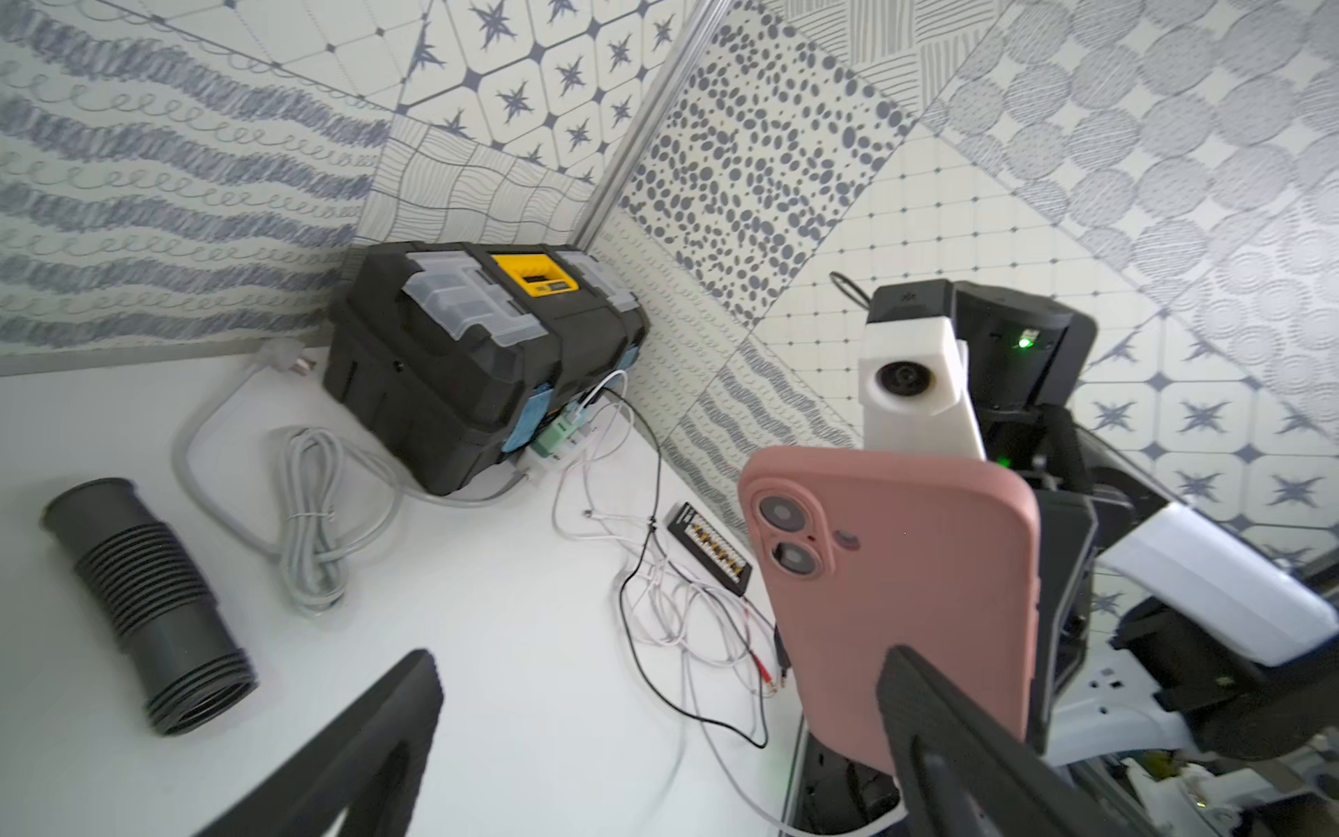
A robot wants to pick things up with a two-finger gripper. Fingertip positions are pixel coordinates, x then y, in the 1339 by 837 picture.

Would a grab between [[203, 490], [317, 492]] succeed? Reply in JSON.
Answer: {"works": false, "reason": "slips"}

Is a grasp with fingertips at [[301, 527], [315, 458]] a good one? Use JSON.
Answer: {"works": false, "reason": "too_narrow"}

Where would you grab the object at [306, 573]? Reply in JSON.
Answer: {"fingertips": [[249, 525], [362, 514]]}

